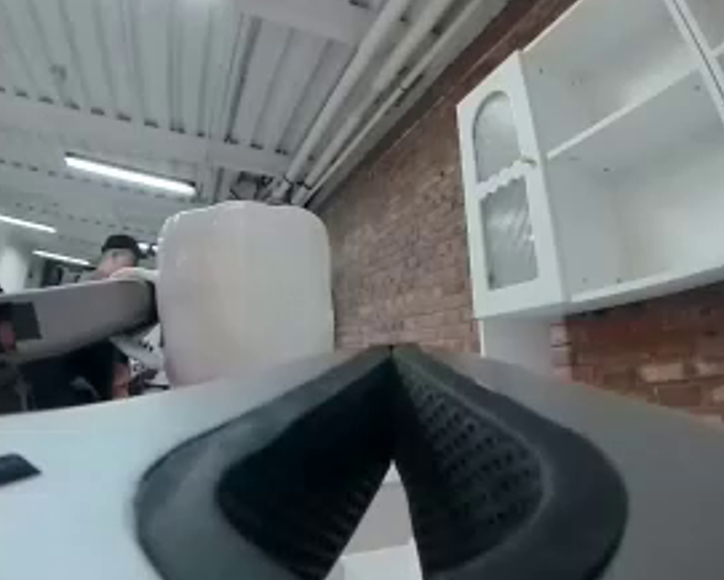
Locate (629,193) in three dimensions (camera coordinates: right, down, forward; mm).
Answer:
(658, -198, 859)

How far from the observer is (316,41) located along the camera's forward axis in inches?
81.14

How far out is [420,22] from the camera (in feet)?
4.744

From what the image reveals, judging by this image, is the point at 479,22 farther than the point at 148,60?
No

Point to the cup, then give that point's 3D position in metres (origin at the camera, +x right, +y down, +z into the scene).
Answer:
(244, 287), at (-0.057, 0.000, 0.199)

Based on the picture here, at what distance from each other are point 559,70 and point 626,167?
328 mm

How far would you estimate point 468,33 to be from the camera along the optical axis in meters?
1.537

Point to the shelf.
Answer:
[709, 108]

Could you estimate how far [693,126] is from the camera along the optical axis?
0.638 meters

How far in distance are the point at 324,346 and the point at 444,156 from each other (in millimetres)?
1735

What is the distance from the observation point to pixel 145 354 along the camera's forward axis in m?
0.229

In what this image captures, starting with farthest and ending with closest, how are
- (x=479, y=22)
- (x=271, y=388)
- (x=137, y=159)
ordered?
(x=137, y=159)
(x=479, y=22)
(x=271, y=388)

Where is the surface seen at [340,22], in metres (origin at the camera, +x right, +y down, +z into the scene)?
(-0.131, -1.334, 1.736)

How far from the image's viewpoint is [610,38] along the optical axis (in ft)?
2.482

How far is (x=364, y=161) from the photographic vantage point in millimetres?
2775

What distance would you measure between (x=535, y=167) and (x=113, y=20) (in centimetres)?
256.7

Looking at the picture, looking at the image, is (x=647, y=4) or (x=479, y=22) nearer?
(x=647, y=4)

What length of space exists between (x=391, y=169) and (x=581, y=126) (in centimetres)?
152.6

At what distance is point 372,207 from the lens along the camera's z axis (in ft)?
8.437
